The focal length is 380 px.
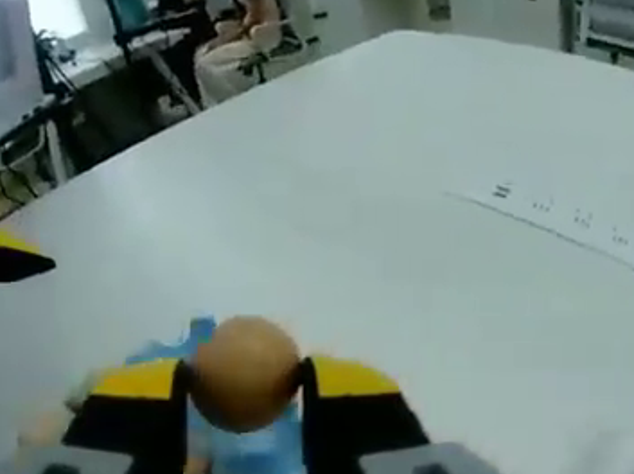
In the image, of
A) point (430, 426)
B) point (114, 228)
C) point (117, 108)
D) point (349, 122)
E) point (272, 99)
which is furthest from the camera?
point (117, 108)

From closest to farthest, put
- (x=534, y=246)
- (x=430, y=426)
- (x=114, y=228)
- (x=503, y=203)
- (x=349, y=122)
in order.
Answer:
(x=430, y=426), (x=534, y=246), (x=503, y=203), (x=114, y=228), (x=349, y=122)

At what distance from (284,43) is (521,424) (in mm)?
2218

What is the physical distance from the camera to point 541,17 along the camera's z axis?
5.432 ft

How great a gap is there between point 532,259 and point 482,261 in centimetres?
4.2

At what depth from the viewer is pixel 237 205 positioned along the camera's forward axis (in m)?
0.361

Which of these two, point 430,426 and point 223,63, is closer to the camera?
point 430,426

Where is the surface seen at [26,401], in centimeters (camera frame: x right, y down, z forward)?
(-19.9, 13.1, 19.5)

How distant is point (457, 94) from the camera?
508mm

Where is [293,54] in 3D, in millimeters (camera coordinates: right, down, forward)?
(-112, -1085, 2074)

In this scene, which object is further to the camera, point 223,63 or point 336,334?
point 223,63

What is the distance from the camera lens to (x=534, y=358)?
0.644 feet

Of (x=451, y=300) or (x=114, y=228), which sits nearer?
(x=451, y=300)

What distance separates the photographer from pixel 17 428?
0.176 meters

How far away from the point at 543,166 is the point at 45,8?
4350mm

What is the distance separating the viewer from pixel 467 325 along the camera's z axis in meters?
0.226

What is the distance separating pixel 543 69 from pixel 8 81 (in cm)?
99.1

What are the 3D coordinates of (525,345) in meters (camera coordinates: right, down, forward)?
(0.132, 0.071, 0.205)

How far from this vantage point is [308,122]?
0.491 meters

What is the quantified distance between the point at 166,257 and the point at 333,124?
11.04 inches

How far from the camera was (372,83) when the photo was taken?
0.586 m

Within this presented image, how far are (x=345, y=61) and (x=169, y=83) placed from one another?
149.6 cm

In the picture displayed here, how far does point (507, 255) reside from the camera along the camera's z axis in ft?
0.866
